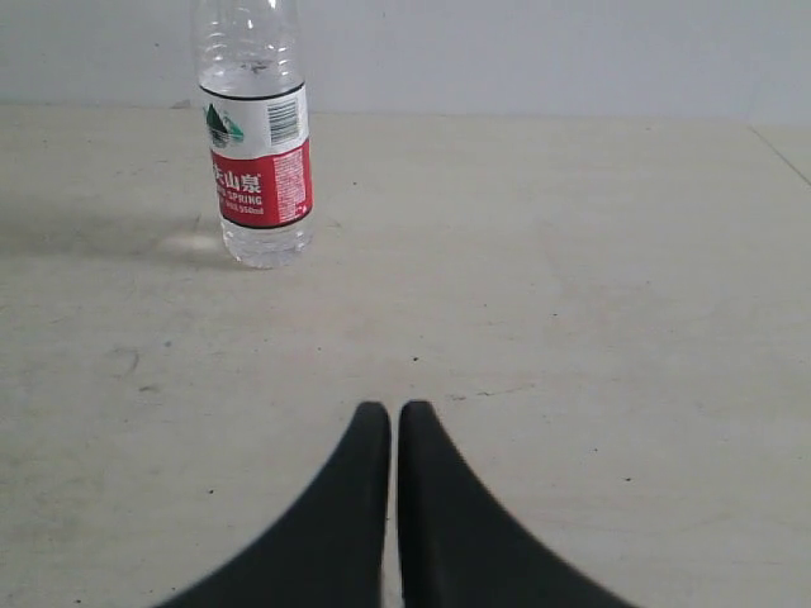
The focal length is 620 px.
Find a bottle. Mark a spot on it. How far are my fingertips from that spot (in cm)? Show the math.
Where the fingertips would meet: at (400, 444), depth ≈ 12.0 cm
Bottle: at (246, 38), depth ≈ 36.0 cm
Ahead = object depth - fingertip depth = 36.0 - 12.0 = 24.0 cm
Right of the fingertips ≈ -8.9 cm
Down from the fingertips ≈ -16.9 cm
Distance = √(ahead² + right² + down²) = √(24.0² + (-8.9)² + (-16.9)²) = 30.7 cm
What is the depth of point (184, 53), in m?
0.63
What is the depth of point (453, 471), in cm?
9.0
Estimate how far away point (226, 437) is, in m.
0.32
